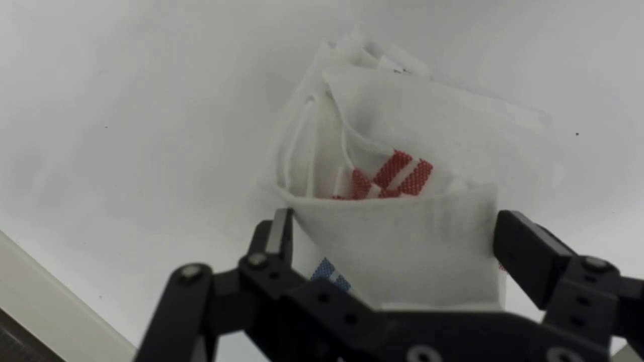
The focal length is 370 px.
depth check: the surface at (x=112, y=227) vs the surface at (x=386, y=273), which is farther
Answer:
The surface at (x=112, y=227)
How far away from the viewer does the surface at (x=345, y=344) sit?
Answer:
7.9 centimetres
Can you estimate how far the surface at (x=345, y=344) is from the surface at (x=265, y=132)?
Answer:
20.9 centimetres
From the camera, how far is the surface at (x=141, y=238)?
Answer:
31.8 centimetres
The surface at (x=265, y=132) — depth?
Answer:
26.9 centimetres
